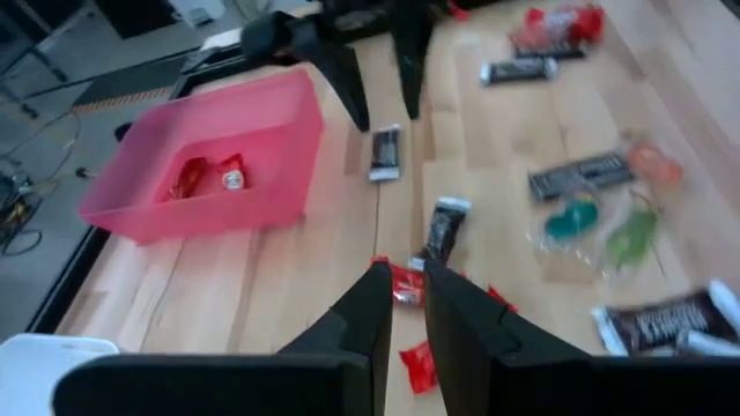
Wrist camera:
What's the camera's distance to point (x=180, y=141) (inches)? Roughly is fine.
21
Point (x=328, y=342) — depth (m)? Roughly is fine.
0.06
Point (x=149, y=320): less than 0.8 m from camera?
yes
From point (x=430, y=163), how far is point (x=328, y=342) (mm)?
330
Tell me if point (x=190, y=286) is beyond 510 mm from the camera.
no
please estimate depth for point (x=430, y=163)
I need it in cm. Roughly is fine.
38
